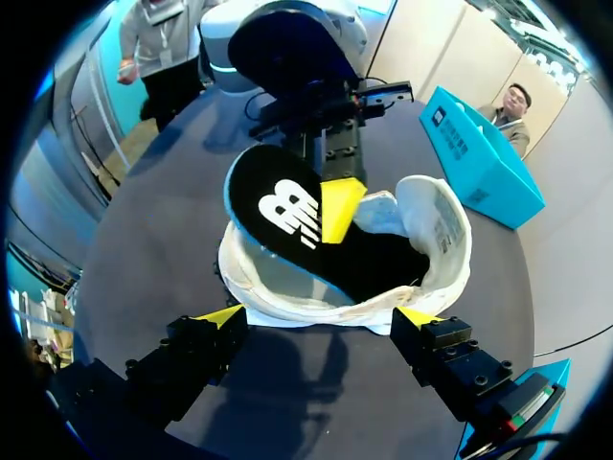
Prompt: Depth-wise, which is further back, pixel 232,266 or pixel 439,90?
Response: pixel 439,90

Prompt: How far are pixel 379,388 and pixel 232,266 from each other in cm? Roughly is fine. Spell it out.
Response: twenty-one centimetres

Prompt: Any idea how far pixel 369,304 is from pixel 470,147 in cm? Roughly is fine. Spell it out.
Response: forty-one centimetres

